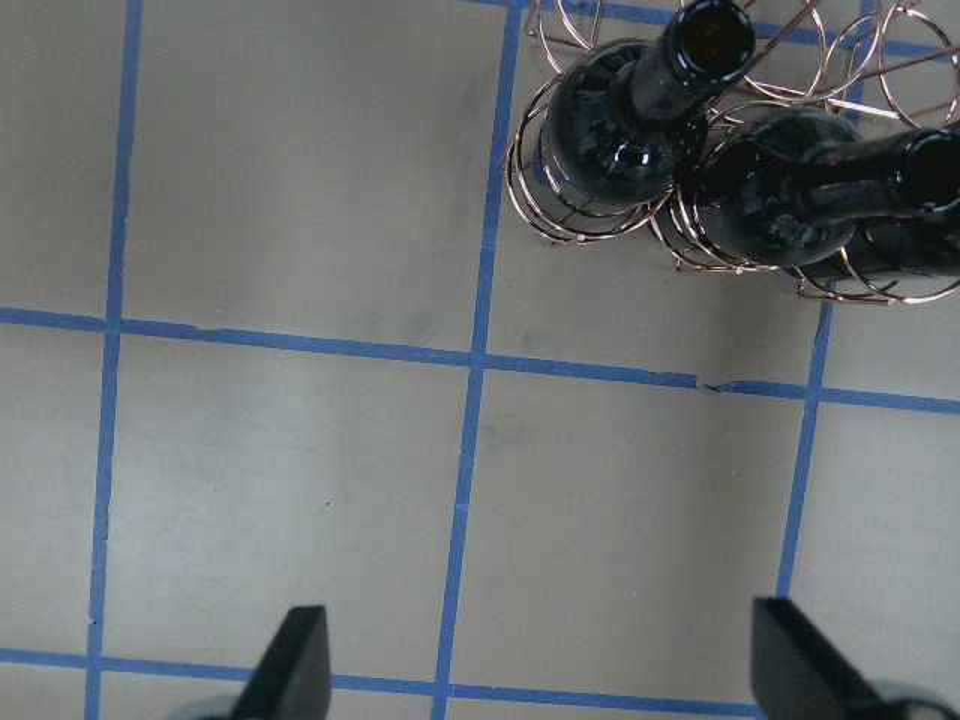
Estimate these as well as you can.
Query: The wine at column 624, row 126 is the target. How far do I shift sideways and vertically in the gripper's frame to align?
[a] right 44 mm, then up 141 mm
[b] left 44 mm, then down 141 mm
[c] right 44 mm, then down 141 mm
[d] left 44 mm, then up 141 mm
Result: a
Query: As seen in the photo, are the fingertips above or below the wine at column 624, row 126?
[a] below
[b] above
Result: a
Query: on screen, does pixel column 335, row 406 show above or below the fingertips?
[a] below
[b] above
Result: b
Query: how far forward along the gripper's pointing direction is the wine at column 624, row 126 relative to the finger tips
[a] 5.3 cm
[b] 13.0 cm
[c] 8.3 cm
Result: b
